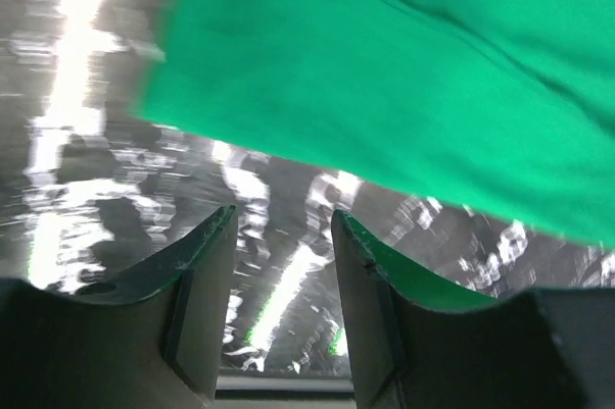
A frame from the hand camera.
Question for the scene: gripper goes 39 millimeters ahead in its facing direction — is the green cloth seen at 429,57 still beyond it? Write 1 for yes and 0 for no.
1
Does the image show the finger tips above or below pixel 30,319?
Above
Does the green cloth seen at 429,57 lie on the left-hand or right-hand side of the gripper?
Right
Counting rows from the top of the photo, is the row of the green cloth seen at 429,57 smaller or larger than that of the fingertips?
Smaller
